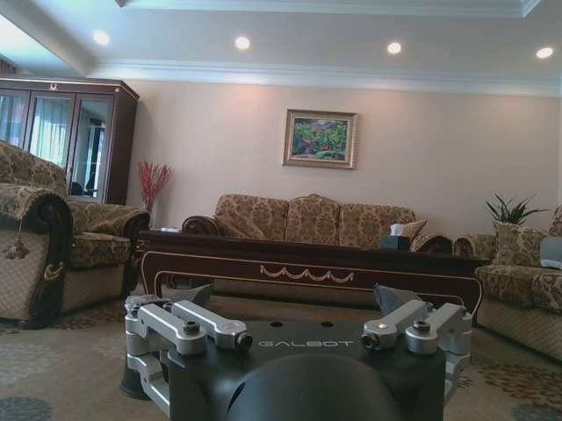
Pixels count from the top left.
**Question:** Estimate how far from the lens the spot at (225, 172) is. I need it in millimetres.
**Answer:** roughly 3917 millimetres

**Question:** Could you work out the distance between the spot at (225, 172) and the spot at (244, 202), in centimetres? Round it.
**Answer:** roughly 55 centimetres

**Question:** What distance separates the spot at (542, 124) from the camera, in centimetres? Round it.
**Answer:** roughly 368 centimetres

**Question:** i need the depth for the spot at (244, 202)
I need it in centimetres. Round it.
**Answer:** roughly 358 centimetres

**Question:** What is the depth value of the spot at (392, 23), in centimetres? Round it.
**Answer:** roughly 304 centimetres

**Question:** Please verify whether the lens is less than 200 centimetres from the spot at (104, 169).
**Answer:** no

